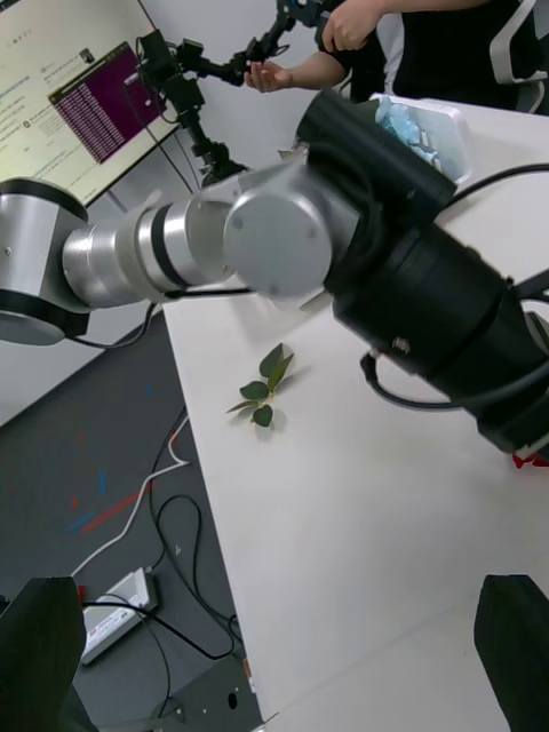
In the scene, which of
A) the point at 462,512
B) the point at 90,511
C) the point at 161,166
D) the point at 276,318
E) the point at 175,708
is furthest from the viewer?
the point at 161,166

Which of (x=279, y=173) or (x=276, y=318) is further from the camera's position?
(x=276, y=318)

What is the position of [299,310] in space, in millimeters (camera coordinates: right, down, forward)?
(48, -91, 719)

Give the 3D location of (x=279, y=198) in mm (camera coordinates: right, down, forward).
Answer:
(6, -90, 240)

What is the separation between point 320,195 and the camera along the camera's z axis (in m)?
0.248

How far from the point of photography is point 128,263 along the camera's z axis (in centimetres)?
33.1

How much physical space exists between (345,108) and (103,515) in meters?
1.888

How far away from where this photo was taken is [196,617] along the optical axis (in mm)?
1322

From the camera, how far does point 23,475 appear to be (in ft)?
7.706

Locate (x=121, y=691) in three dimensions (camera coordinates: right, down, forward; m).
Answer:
(-0.424, 0.936, 1.284)

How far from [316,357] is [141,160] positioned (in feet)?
5.605

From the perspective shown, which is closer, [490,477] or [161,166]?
[490,477]

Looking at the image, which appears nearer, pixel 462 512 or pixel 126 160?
pixel 462 512

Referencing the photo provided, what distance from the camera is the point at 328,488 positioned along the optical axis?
1.594ft

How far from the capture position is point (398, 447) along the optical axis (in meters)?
0.474

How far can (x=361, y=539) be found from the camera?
1.419ft

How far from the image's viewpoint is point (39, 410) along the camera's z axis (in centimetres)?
272.7

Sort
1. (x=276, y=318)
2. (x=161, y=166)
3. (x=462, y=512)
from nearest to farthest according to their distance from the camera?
(x=462, y=512)
(x=276, y=318)
(x=161, y=166)

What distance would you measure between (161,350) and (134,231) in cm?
216.4

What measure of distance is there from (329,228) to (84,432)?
231.5 centimetres

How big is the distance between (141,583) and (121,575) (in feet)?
0.621

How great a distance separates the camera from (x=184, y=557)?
4.871ft

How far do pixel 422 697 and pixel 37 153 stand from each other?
1.994 m
